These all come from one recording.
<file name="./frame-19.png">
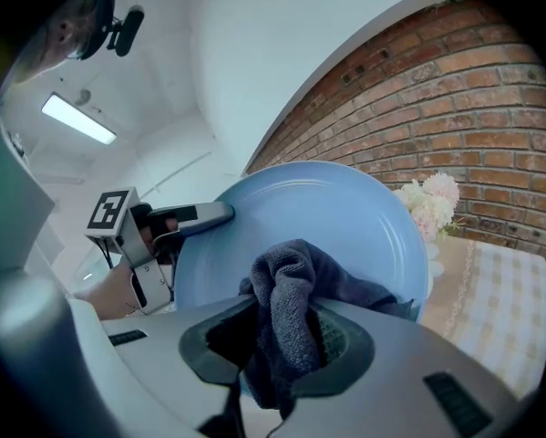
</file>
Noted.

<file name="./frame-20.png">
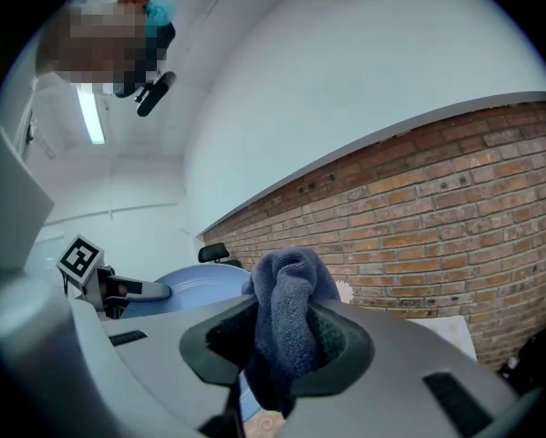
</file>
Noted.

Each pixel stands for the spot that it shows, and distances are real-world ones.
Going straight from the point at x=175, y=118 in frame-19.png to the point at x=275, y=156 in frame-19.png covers 2.77 m.
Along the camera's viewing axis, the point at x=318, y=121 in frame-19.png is 0.68 m out.
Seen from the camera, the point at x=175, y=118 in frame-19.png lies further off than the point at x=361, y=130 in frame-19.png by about 1.74 m.
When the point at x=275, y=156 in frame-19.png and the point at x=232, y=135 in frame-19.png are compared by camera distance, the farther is the point at x=232, y=135 in frame-19.png.
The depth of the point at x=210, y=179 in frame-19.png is 2.59 m.
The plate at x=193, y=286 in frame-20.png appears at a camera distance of 0.22 m.
